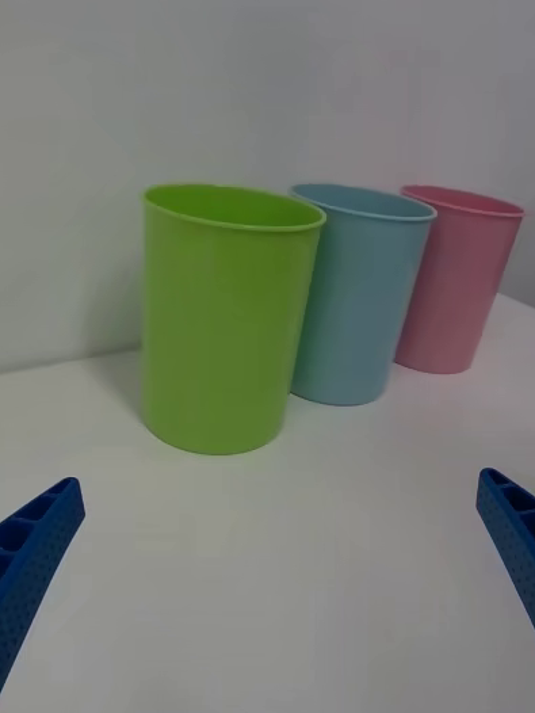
1. What's the as-the-crow-flies distance from the surface at (286,606) to the surface at (371,186)? Measure in cm. Just the number.
55.9
2. What's the camera depth reading for the surface at (316,567)? Measure in cm. Just the number.
38.8
3. Which is at a greater distance from the camera, the surface at (253,475) or the surface at (182,537)?
surface at (253,475)
